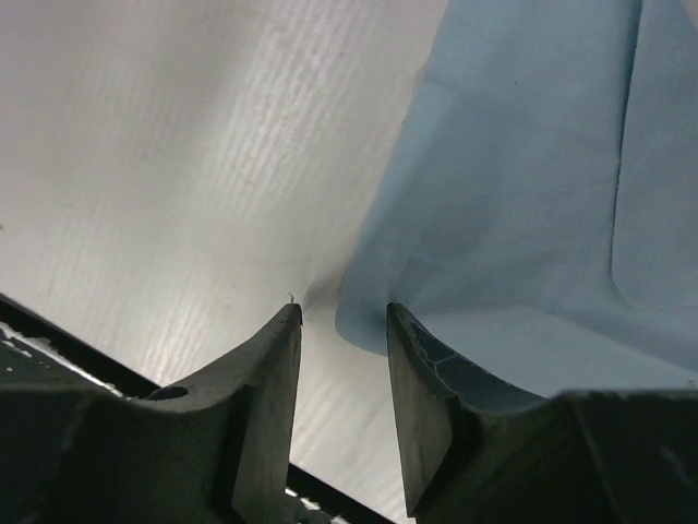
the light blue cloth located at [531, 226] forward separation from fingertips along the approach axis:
0.4 in
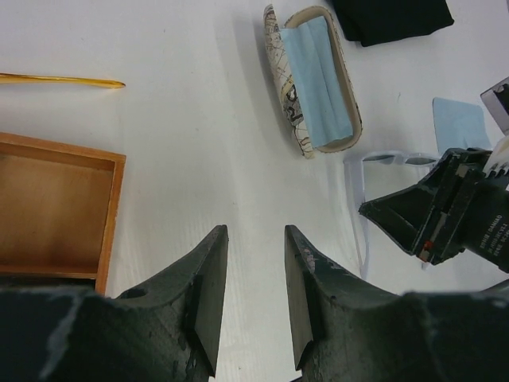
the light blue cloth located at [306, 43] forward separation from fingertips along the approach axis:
10.5 in
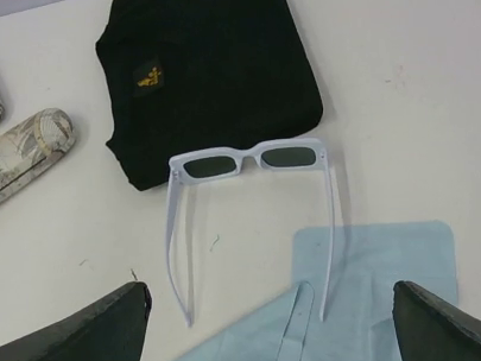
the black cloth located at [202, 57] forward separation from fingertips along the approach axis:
15.0 in
